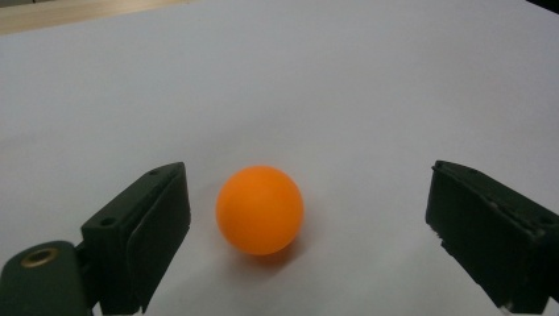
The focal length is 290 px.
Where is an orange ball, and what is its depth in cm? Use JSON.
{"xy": [259, 208], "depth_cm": 11.6}
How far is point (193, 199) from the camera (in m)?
0.153
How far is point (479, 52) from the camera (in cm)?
28.2
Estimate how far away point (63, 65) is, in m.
0.208
